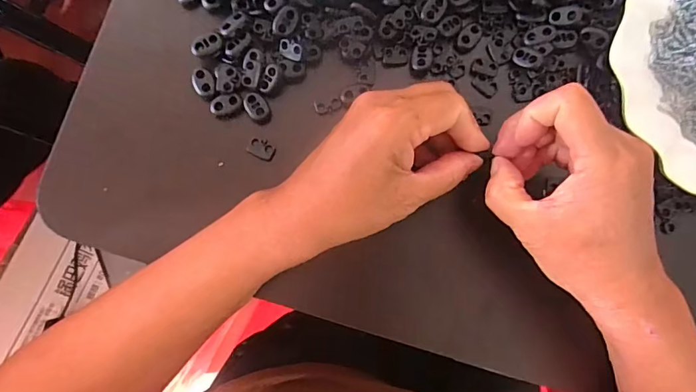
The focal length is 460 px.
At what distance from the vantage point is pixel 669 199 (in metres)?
0.313

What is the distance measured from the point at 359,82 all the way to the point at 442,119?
94mm

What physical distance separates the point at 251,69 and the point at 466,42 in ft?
0.498

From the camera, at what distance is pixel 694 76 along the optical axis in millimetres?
320

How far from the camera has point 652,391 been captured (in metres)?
0.244

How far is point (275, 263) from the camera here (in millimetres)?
254

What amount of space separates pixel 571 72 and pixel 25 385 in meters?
0.384

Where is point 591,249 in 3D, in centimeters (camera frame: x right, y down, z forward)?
(12.6, 2.8, 23.6)

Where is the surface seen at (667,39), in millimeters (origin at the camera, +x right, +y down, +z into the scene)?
(225, -110, 322)

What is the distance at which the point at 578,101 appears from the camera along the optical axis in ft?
0.740

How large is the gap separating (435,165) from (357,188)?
0.052m

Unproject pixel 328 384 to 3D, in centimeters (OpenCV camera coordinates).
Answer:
(-1.5, 14.8, 35.9)

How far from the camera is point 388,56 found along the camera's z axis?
32.1cm

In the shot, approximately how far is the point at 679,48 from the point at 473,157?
18.4 cm

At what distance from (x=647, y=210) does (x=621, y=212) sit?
0.022 meters

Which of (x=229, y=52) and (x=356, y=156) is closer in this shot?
(x=356, y=156)

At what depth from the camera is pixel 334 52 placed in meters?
0.326

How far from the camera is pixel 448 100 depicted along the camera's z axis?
246 millimetres

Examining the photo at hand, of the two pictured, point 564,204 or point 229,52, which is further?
point 229,52

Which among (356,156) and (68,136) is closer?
(356,156)

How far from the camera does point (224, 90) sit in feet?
1.016
